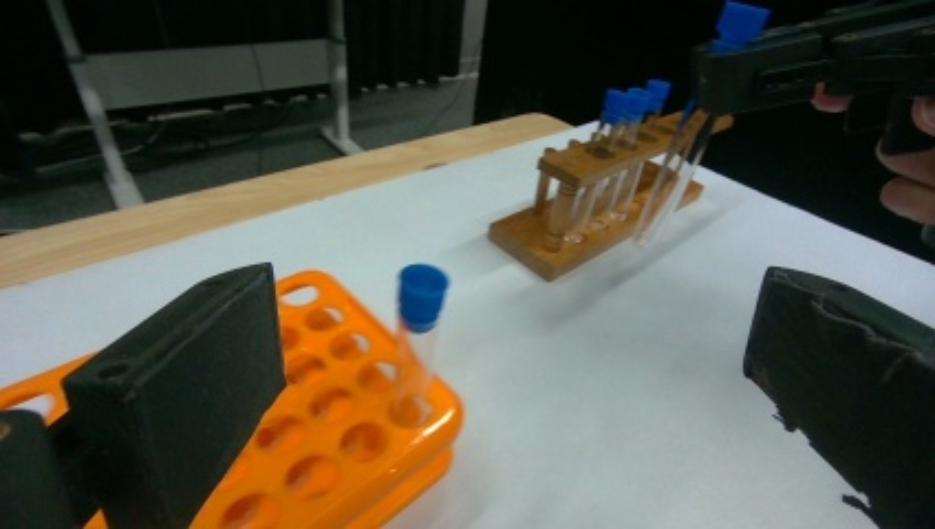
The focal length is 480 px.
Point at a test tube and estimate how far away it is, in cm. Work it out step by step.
Pixel: (424, 281)
Edges: (398, 343), (435, 347)
Span in the image = √((435 − 398)² + (347 − 343)²) = 37 px
Physical span ≈ 1.3 cm
Depth = focal length × physical span / span in the image = 480 × 1.3 / 37 = 16.9 cm
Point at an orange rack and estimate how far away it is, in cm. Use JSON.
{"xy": [331, 468], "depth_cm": 17.3}
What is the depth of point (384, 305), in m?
0.31
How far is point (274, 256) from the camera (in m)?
0.34
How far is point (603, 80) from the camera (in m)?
1.16
